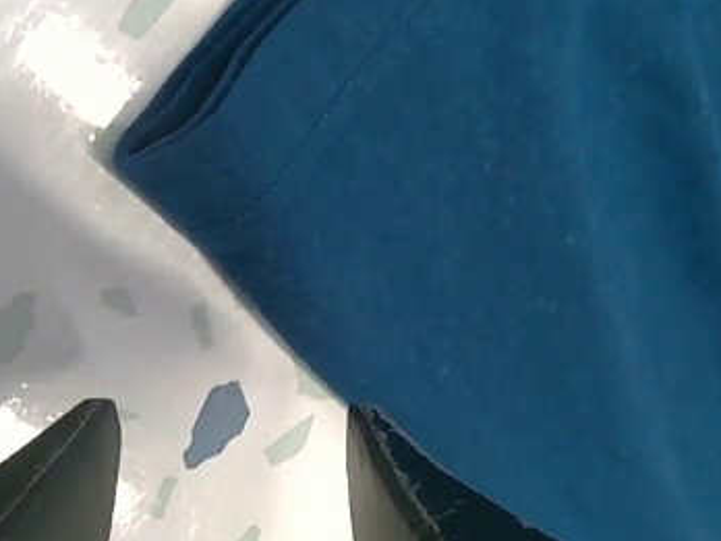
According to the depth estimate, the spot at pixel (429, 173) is 18.4 centimetres from the camera.
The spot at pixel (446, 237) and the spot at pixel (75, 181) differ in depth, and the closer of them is the spot at pixel (75, 181).
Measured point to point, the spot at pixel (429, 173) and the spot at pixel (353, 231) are 2.3 centimetres apart.
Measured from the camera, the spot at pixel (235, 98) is 15.2 centimetres away.
